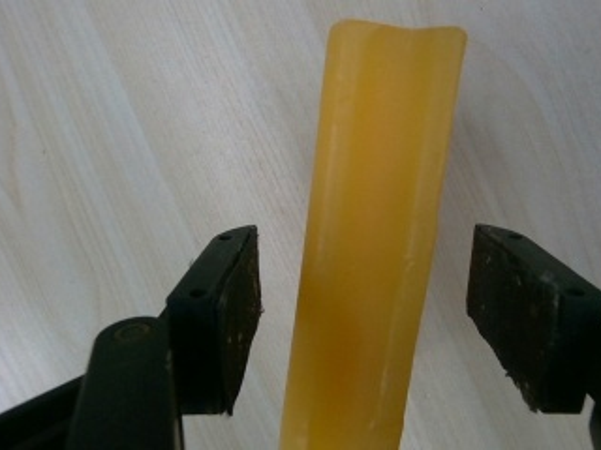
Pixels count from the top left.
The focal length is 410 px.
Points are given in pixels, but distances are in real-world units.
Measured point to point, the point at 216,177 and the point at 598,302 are 14.3 cm apart.
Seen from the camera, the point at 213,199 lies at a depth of 17.6 cm.
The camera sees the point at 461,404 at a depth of 16.0 cm.
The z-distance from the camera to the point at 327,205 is 10.8 cm.
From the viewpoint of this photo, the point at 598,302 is 6.4 cm away.
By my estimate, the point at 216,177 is 17.5 cm from the camera.
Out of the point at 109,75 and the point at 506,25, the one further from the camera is the point at 109,75.
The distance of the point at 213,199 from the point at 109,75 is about 7.0 cm.
